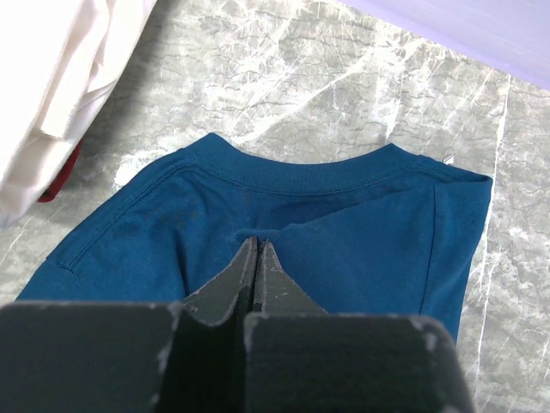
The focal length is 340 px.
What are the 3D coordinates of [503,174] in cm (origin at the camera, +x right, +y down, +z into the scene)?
(19.7, -3.0, 28.6)

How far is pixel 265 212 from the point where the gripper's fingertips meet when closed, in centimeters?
10.4

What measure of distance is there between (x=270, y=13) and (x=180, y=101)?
0.319 ft

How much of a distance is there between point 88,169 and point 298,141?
0.16 metres

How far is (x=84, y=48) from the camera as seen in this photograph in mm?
190

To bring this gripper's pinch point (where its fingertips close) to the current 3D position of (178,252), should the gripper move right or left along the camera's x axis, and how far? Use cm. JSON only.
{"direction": "left", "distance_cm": 6.2}

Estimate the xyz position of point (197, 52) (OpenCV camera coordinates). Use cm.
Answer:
(-5.7, -11.7, 24.9)

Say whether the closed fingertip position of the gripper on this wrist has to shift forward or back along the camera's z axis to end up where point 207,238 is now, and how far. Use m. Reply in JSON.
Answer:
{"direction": "forward", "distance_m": 0.093}

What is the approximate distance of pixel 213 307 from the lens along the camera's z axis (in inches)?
3.00

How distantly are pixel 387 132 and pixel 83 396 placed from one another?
27.6cm

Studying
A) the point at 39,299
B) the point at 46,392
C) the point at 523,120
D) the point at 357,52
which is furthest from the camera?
the point at 523,120

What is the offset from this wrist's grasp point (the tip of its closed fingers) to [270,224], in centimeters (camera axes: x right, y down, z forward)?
(0.3, -0.6, 10.1)

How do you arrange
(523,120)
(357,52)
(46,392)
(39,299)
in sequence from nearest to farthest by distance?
(46,392)
(39,299)
(357,52)
(523,120)

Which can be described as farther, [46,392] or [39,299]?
[39,299]

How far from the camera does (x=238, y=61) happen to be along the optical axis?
0.831 feet

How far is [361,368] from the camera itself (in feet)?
0.10

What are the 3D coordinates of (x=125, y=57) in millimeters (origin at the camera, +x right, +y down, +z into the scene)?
(-93, -95, 209)

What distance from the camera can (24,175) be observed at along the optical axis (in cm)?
17.8

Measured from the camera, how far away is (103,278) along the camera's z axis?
236 mm

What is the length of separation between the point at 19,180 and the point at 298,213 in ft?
0.57

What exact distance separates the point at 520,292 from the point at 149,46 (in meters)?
0.36

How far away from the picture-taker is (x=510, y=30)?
242 mm

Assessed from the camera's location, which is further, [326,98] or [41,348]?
[326,98]

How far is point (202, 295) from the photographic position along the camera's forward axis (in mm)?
85

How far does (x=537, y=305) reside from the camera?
0.29 meters

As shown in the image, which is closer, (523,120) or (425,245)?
(425,245)

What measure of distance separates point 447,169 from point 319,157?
104 mm
